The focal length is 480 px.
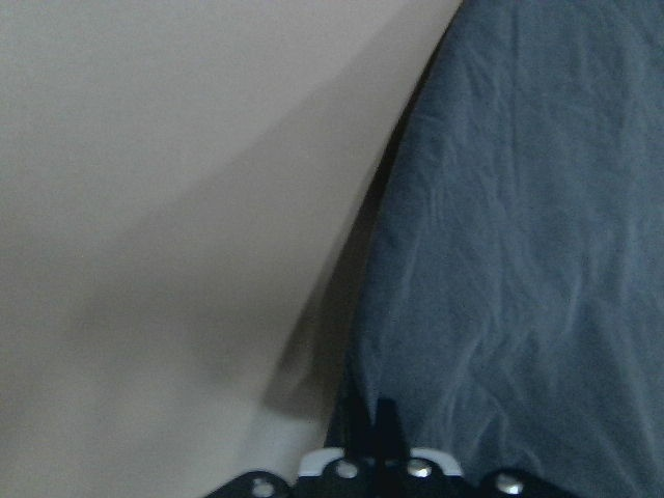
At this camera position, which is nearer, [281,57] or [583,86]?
[281,57]

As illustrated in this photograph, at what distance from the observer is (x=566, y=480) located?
20.9cm

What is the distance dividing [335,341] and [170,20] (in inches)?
4.85

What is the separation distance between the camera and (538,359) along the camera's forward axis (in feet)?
0.68

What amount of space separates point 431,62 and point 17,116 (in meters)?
0.15

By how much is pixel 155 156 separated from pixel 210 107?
0.081ft

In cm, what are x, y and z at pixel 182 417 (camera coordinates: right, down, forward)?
(-4.8, 5.3, 15.5)

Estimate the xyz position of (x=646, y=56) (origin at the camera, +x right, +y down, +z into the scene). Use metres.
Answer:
(0.164, -0.102, 0.250)

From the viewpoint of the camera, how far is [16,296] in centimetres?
13.3

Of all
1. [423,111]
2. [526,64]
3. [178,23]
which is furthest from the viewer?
[526,64]

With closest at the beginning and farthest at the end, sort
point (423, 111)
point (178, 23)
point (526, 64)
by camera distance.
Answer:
point (178, 23) → point (423, 111) → point (526, 64)

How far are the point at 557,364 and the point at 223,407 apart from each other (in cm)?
14.4

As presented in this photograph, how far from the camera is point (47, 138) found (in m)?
0.14

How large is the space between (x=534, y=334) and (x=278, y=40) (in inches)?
6.10

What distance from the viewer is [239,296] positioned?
0.16 meters

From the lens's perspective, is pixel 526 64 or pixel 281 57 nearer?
pixel 281 57

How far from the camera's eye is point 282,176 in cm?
17.2

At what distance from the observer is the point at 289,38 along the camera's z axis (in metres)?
0.17

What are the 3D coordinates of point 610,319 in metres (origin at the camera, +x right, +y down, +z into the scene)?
(0.130, 0.032, 0.226)

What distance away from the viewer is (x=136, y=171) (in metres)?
0.15

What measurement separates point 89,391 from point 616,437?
0.728ft

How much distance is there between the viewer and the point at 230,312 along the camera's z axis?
163 mm
